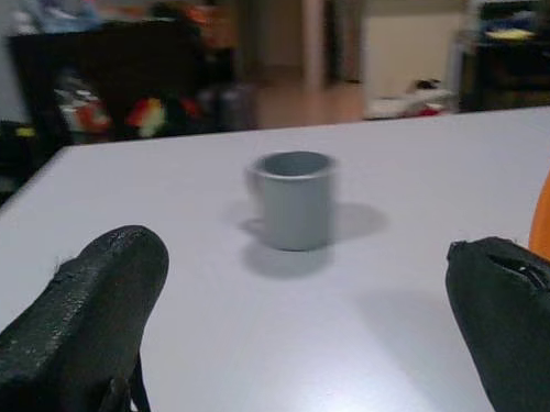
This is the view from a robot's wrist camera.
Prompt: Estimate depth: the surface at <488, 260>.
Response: I'd estimate 8.5 cm.

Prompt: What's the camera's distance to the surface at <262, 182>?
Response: About 38.5 cm from the camera.

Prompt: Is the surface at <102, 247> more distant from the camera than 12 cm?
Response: no

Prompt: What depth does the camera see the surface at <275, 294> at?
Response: Its depth is about 36.2 cm.

